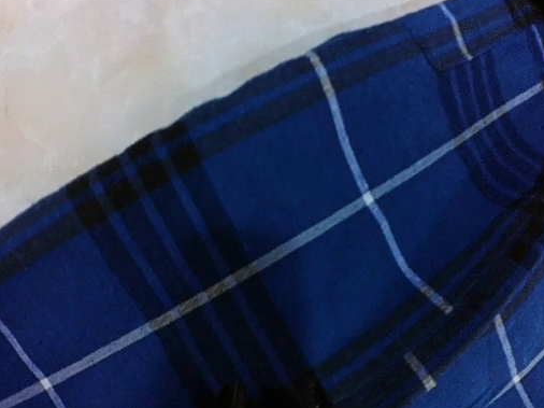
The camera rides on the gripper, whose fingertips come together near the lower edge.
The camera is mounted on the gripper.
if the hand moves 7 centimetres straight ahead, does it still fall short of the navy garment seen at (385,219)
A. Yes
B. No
B
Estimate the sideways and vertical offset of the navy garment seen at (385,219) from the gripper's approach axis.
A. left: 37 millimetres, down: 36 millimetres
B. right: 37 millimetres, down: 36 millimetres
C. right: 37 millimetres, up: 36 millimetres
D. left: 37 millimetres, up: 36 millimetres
C
